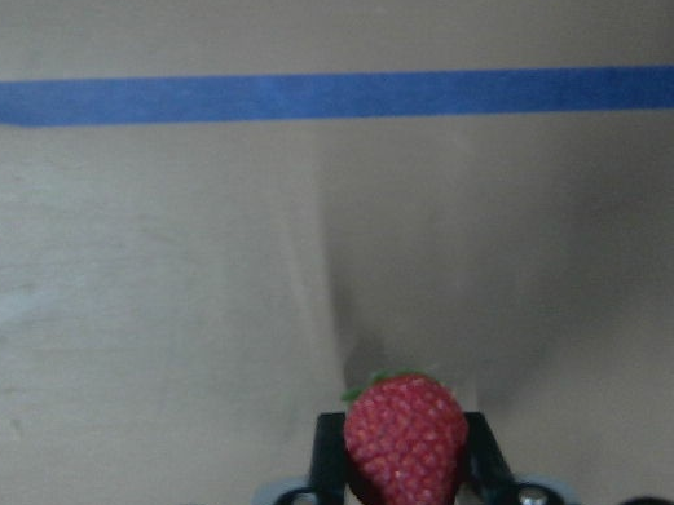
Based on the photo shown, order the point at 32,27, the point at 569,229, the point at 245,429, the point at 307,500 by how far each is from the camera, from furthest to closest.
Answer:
the point at 245,429 > the point at 569,229 > the point at 32,27 > the point at 307,500

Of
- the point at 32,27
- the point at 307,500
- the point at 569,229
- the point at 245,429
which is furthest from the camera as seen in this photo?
the point at 245,429

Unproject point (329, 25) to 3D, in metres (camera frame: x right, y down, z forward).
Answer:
(-0.002, -0.052, 0.136)

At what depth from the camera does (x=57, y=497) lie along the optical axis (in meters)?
0.183

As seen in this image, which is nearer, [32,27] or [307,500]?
[307,500]

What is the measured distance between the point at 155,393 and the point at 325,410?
0.048 m

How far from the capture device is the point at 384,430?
0.420ft

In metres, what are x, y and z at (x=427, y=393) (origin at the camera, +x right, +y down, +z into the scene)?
(0.020, 0.031, 0.133)

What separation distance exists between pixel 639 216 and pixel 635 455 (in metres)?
0.078

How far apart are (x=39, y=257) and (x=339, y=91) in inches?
3.42

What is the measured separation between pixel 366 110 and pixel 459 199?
33mm

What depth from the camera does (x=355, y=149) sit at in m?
0.146

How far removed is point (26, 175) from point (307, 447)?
0.106 metres

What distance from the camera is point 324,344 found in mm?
166

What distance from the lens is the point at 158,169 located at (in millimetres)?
147

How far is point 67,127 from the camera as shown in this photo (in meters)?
0.143

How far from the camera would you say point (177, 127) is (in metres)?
0.143

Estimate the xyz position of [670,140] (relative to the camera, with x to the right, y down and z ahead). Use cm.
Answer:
(8.4, -2.8, 14.7)

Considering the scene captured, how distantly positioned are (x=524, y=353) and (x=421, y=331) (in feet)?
0.100

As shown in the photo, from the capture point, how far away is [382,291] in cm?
16.1

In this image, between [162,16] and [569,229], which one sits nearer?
[162,16]

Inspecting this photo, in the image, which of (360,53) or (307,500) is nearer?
(307,500)

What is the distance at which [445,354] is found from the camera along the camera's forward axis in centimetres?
16.8
